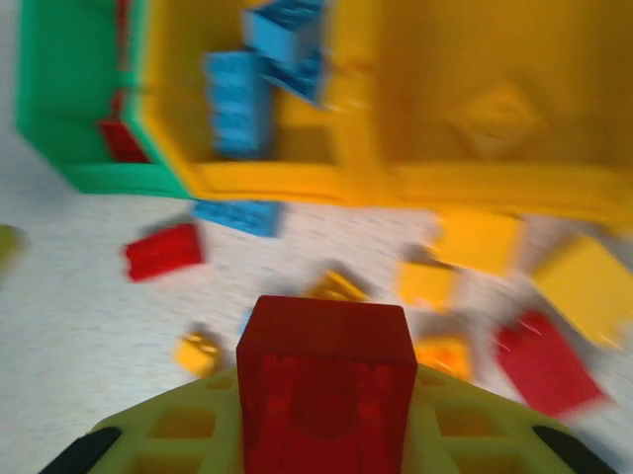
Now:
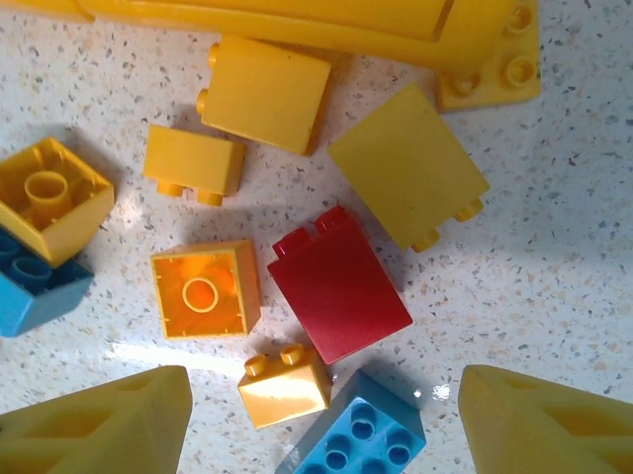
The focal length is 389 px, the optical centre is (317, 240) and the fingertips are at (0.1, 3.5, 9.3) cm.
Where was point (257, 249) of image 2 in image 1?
[471, 339]
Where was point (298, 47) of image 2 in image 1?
[506, 213]
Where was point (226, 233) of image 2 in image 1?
[446, 328]
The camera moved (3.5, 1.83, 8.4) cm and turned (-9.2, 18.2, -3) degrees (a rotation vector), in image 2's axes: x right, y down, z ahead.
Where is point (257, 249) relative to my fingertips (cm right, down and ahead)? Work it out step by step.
Same point in image 1: (471, 339)
Lens distortion: small
Without the rotation = (471, 339) rotated by (9.2, -18.2, 3) degrees = (334, 274)
Disparity in x = 334 - 257 = 77 px
Pixels from centre = 334 - 317 = 17 px
Depth = (focal length * move right - pixels from centre * move ahead) / disparity = (389 * 3.5 - 17 * 8.4) / 77 = (1361.5 - 142.8) / 77 = 1218.7 / 77 = 15.8 cm
Right of the camera = (x - centre x) * depth / focal length = (257 - 317) * 15.8 / 389 = -2.4 cm
Down from the camera = (y - centre y) * depth / focal length = (249 - 240) * 15.8 / 389 = 0.4 cm
From the fingertips = (right, down, depth) - fingertips = (-2.4, 0.4, 15.8) - (0.1, 3.5, 9.3) = (-2.5, -3.1, 6.5) cm
Between the fingers? no
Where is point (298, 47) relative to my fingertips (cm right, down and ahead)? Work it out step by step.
Same point in image 1: (506, 213)
Lens distortion: small
Without the rotation = (506, 213) rotated by (9.2, -18.2, 3) degrees = (374, 160)
Disparity in y = 160 - 47 = 113 px
Pixels from centre = 160 - 240 = -80 px
Depth = (focal length * move down - pixels from centre * move ahead) / disparity = (389 * 1.83 - (-80) * 8.4) / 113 = (711.87 - (-672)) / 113 = 1383.87 / 113 = 12.2 cm
Right of the camera = (x - centre x) * depth / focal length = (298 - 317) * 12.2 / 389 = -0.6 cm
Down from the camera = (y - centre y) * depth / focal length = (47 - 240) * 12.2 / 389 = -6.1 cm
From the fingertips = (right, down, depth) - fingertips = (-0.6, -6.1, 12.2) - (0.1, 3.5, 9.3) = (-0.7, -9.6, 2.9) cm
Between the fingers? no
